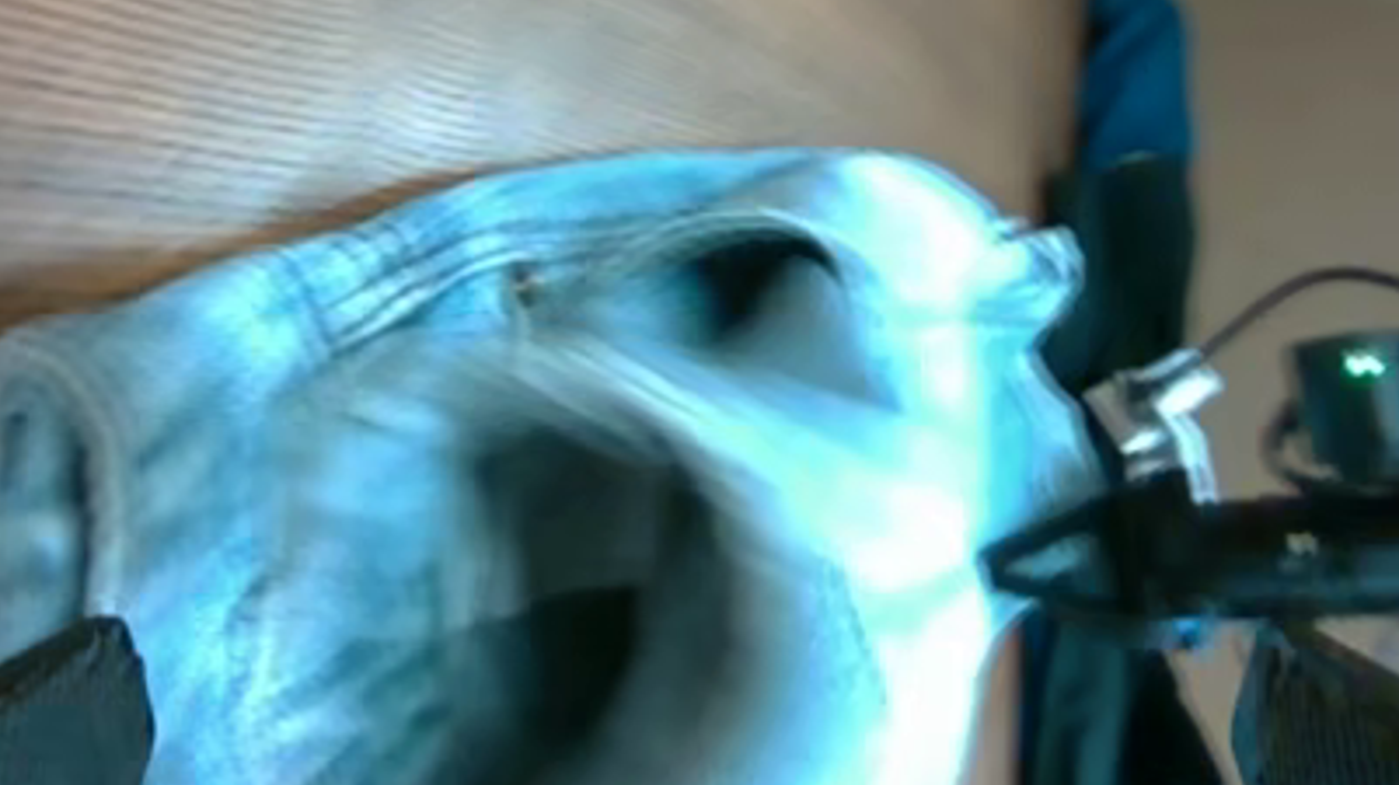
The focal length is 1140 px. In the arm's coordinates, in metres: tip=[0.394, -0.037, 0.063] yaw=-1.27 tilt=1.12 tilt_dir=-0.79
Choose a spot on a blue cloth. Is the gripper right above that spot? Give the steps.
Blue cloth: pixel (525, 483)
Where the gripper would land: (118, 546)
Gap right in the picture: about 0.070 m
Gap up in the picture: about -0.004 m
Picture right, in the arm's axes = (cos(yaw), sin(yaw)) = (cos(-1.27), sin(-1.27)) = (0.296, -0.955)
Picture up, in the arm's axes = (-sin(yaw), cos(yaw)) = (0.955, 0.296)
Move = gap right * picture right + gap up * picture up = 0.070 * (0.296, -0.955) + (-0.004) * (0.955, 0.296) = (0.017, -0.068) m
Target = tip + move = (0.394, -0.037) + (0.017, -0.068) = (0.411, -0.105) m
Distance to move = sqrt(0.017^2 + (-0.068)^2) = 0.070 m
Lined up (within 0.02 m)? 0.070 >= 0.02, so no
